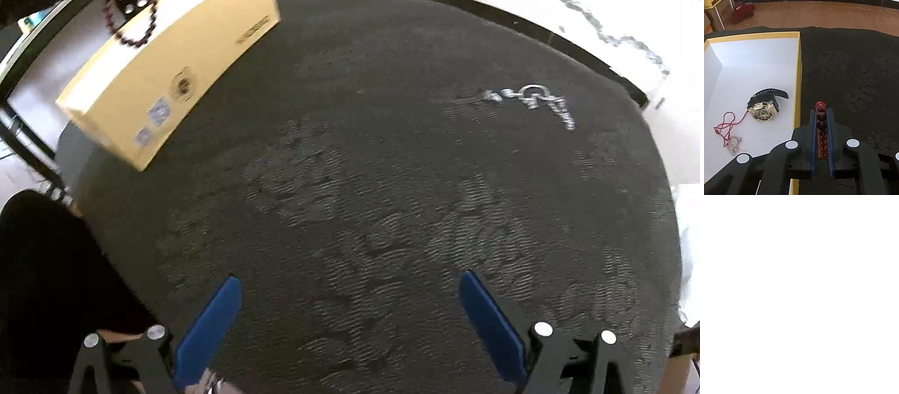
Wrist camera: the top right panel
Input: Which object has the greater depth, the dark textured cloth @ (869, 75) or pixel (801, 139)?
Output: dark textured cloth @ (869, 75)
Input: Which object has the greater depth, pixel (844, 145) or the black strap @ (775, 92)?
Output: black strap @ (775, 92)
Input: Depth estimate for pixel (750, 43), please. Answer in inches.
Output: 13.2
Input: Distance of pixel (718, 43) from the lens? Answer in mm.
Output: 334
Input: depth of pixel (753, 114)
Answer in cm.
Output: 30.3
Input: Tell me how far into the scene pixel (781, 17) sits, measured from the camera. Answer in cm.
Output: 128.1
